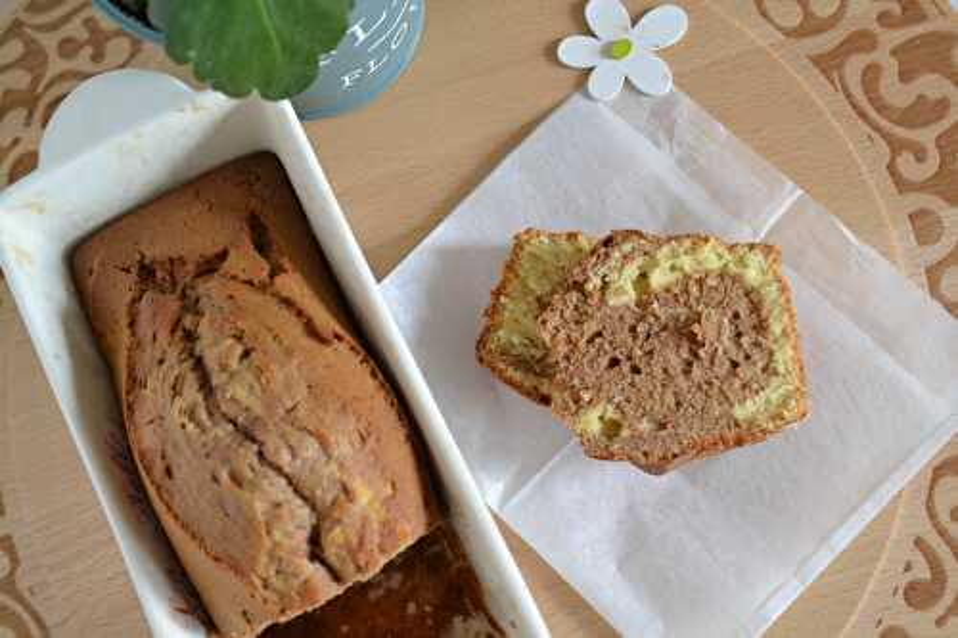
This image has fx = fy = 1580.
1. depth from camera for the marble cake loaf
0.556 m
2. Tell me if the surface at (x=805, y=437) is nearer to the camera than 0.47 m.
no
3. How far off is the surface at (x=512, y=334) from whoever took this picture?
0.688 m
4. Now find how far the marble cake loaf at (x=250, y=399) is from the surface at (x=614, y=54).
0.259 m
5. Is the surface at (x=152, y=184) or is the surface at (x=614, y=54) the farther one from the camera?
the surface at (x=614, y=54)
